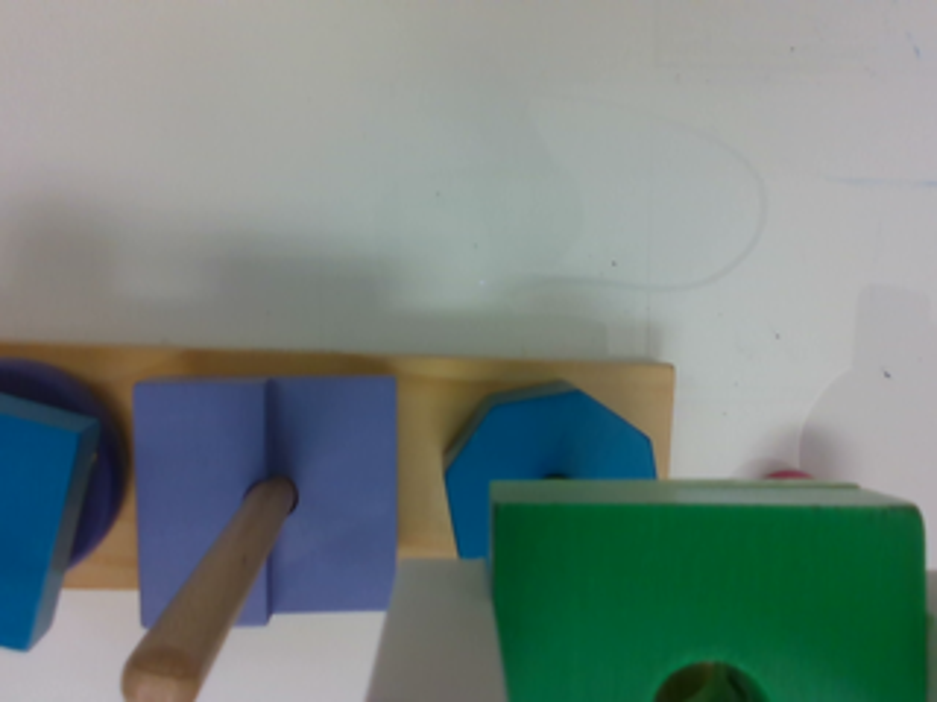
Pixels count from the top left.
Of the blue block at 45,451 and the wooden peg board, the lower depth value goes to the blue block.
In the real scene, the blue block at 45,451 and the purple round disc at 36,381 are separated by 5 cm, point to point.
